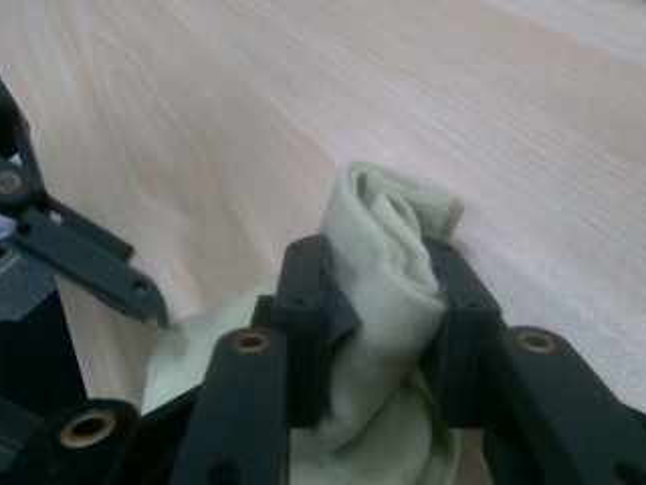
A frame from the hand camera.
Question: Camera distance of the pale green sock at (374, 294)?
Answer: 7.8 cm

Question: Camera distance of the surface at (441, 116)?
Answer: 14.2 cm

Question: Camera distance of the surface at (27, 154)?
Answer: 11.1 cm

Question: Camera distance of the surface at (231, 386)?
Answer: 5.8 cm

